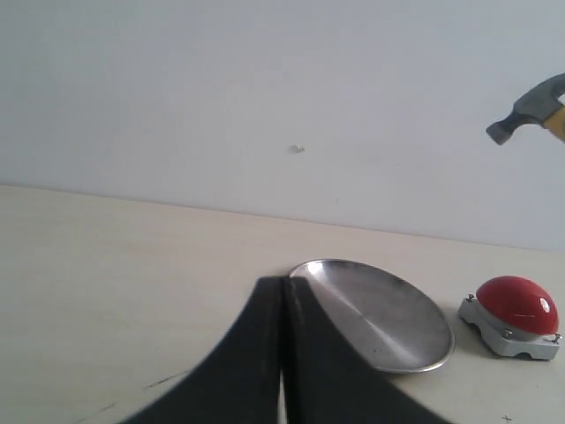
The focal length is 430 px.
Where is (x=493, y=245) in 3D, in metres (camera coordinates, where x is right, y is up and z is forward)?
(0.395, -0.097, 0.812)

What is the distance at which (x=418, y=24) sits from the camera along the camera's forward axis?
633mm

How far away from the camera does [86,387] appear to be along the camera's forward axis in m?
0.35

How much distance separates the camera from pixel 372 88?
66.3 cm

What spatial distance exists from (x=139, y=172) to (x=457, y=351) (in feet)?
1.62

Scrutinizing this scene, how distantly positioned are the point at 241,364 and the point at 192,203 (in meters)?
0.64

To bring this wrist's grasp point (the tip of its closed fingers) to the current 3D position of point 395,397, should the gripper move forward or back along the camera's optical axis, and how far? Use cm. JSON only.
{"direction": "back", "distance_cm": 5.4}

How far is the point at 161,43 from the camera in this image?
0.59 metres

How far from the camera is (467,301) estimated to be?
55.5 cm

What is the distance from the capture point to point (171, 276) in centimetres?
51.0

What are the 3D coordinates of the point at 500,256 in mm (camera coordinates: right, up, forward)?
(384, -112, 769)

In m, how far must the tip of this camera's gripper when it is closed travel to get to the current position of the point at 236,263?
0.45

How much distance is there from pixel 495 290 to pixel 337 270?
189 millimetres

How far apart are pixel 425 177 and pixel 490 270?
180 millimetres

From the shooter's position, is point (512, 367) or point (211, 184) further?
point (211, 184)

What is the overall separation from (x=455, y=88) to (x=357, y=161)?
18.7 cm

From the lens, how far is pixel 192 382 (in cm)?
6.9

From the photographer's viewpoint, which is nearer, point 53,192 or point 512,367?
point 512,367

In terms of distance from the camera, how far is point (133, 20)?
579 mm

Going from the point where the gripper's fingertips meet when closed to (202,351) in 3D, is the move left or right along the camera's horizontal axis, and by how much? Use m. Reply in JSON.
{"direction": "left", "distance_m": 0.075}

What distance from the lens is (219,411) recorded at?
0.197ft

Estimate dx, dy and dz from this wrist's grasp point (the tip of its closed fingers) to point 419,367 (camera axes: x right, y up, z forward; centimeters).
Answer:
(13.7, -14.3, 31.8)

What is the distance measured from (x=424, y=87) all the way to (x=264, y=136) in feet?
0.85

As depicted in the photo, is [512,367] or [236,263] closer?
[512,367]

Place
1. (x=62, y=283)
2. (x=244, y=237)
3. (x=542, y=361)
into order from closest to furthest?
(x=62, y=283)
(x=542, y=361)
(x=244, y=237)

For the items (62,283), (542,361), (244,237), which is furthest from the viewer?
(244,237)

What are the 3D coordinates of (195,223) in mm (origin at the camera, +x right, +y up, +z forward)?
(-128, -46, 650)
